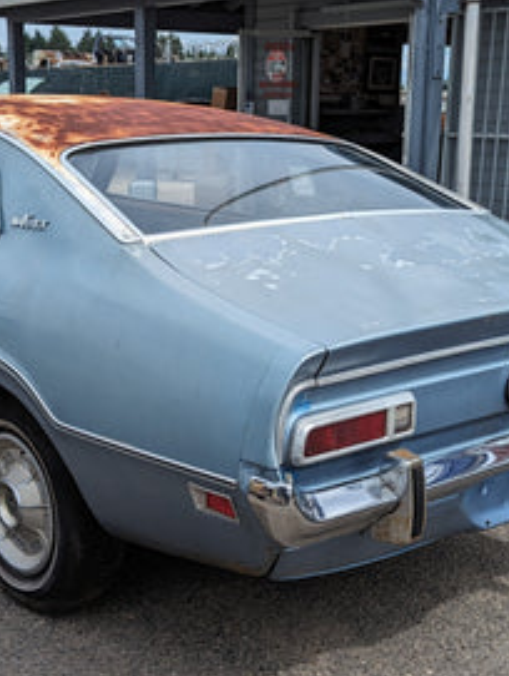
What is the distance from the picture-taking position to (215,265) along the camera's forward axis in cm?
302

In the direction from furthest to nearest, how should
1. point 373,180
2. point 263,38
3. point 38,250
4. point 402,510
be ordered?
point 263,38 > point 373,180 > point 38,250 > point 402,510

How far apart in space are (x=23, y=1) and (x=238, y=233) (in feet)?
33.9

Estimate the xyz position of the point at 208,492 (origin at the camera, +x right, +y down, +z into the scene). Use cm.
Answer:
(-11, 37, 261)

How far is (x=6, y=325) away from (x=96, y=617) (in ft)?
3.13

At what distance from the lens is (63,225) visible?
3216 mm

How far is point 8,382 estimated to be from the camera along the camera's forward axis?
3.14 meters

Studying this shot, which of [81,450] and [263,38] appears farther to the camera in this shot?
[263,38]

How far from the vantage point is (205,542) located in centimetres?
273

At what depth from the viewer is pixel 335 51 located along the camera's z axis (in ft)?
42.1

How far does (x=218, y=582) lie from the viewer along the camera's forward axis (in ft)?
12.0

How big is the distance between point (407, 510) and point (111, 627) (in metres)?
1.15

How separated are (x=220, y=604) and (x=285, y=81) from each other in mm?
9801

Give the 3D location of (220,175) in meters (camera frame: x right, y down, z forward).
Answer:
(-0.12, -0.55, 3.73)

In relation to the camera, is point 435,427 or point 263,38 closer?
point 435,427

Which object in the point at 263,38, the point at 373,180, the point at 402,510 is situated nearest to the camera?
the point at 402,510

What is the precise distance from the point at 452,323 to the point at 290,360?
0.52m

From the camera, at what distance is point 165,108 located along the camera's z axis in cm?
426

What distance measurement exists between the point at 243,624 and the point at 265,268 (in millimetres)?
1121

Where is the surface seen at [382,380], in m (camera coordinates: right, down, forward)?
(0.31, 0.10, 2.69)

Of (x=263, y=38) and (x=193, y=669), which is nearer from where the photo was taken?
(x=193, y=669)

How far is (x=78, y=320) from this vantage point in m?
2.97

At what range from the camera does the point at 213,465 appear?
8.43ft
